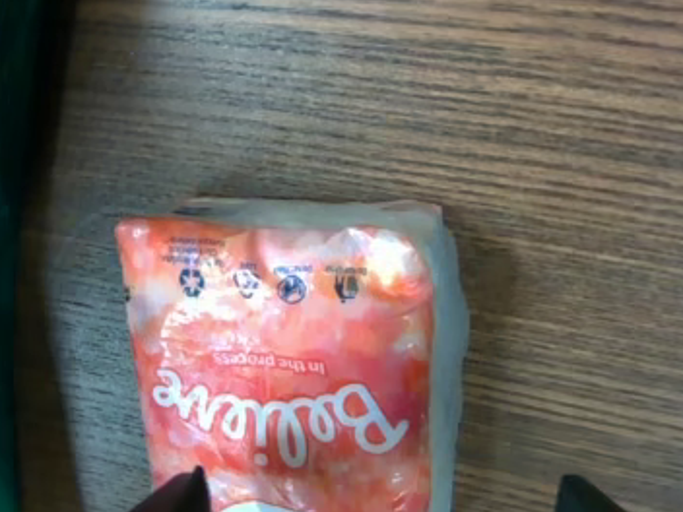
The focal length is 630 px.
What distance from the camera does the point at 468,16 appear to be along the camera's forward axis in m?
0.11

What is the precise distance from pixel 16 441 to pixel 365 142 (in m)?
0.12

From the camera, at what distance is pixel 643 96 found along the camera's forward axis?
102mm

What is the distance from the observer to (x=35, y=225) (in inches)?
5.58

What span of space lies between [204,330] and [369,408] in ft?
0.10

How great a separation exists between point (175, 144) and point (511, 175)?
6.6 centimetres

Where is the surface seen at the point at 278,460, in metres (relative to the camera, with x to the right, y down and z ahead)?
(-0.010, 0.034, 0.104)

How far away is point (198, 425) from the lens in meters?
0.11

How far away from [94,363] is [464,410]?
0.279 feet

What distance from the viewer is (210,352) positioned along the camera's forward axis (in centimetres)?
10.3

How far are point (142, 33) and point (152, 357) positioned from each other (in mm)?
62

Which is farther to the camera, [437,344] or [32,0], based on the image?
[32,0]

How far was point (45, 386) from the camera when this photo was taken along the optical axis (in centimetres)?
15.3

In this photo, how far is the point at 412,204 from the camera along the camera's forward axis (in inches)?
4.48

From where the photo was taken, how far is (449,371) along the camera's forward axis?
0.10m

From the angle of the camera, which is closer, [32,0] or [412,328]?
[412,328]

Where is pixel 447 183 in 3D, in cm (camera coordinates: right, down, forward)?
(1.9, -1.3, 11.4)

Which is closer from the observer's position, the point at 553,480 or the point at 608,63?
the point at 608,63

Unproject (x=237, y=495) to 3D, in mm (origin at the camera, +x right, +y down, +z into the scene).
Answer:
(-18, 42, 109)

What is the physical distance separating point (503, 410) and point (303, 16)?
0.08 m

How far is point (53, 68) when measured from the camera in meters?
0.13
